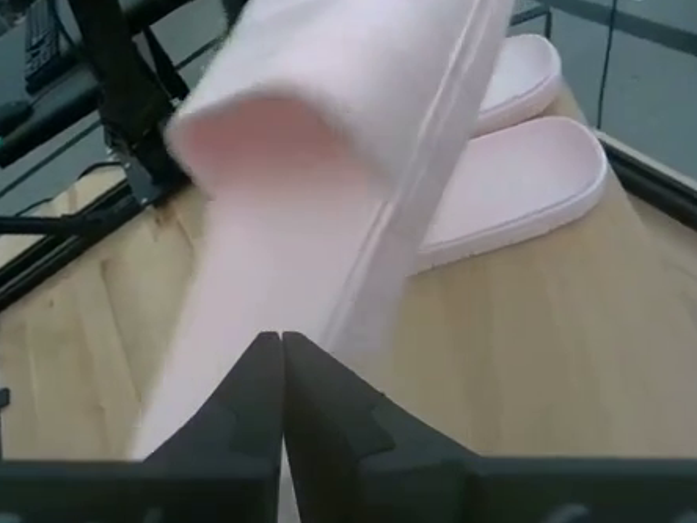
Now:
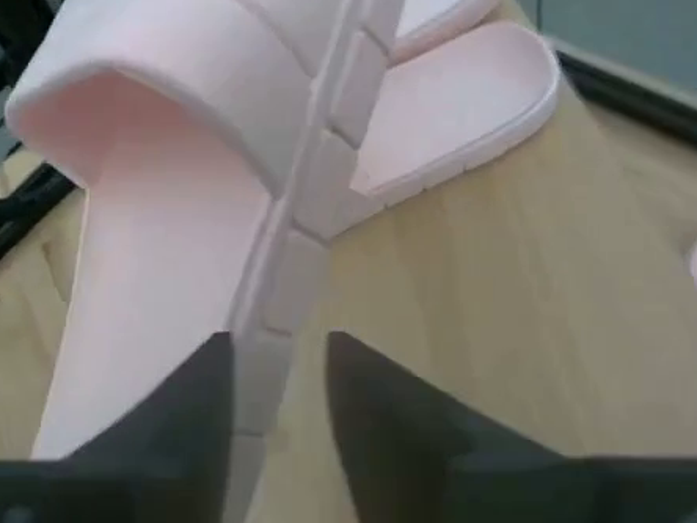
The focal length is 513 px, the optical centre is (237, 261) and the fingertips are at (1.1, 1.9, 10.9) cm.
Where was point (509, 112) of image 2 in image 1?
[555, 196]
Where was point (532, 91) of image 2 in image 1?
[579, 181]
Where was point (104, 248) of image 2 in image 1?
[223, 251]
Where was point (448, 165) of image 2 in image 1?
[494, 236]
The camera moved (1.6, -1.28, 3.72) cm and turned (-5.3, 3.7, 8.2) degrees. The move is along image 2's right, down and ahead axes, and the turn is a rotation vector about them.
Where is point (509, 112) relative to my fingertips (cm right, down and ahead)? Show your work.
Same point in image 1: (555, 196)
Lens distortion: small
Corrected for the turn = (555, 196) rotated by (5.3, -3.7, -8.2) degrees = (501, 109)
Disparity in x = 501 - 509 = -8 px, too small to triangulate
Estimated depth ≈ 27.9 cm
Right of the camera ≈ 15.0 cm
Down from the camera ≈ -8.2 cm
From the fingertips = (right, down, depth) - fingertips = (15.0, -8.2, 27.9) - (1.1, 1.9, 10.9) = (13.9, -10.1, 17.0) cm
Between the fingers? no
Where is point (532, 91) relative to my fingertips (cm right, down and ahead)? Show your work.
Same point in image 1: (579, 181)
Lens distortion: small, but there's too little parallax to triangulate reliably
Estimated depth ≈ 27.7 cm
Right of the camera ≈ 16.2 cm
Down from the camera ≈ -9.3 cm
From the fingertips = (right, down, depth) - fingertips = (16.2, -9.3, 27.7) - (1.1, 1.9, 10.9) = (15.1, -11.2, 16.8) cm
Between the fingers? no
